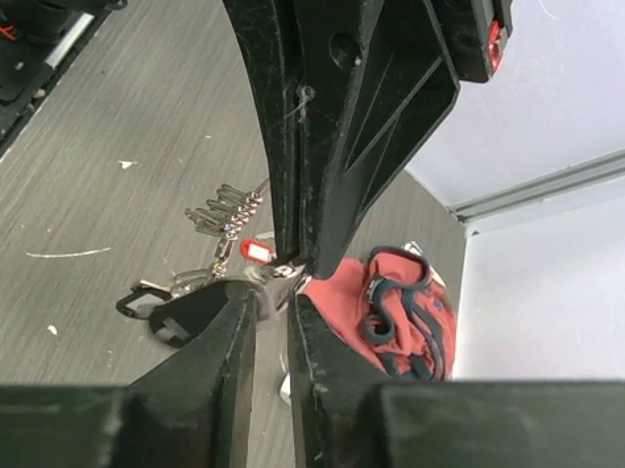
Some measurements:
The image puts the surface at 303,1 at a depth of 4.7 inches.
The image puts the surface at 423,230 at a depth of 35.7 inches.
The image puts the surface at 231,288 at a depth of 7.4 inches.
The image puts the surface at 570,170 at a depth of 35.5 inches.
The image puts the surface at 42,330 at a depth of 17.4 inches.
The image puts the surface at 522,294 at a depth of 34.1 inches.
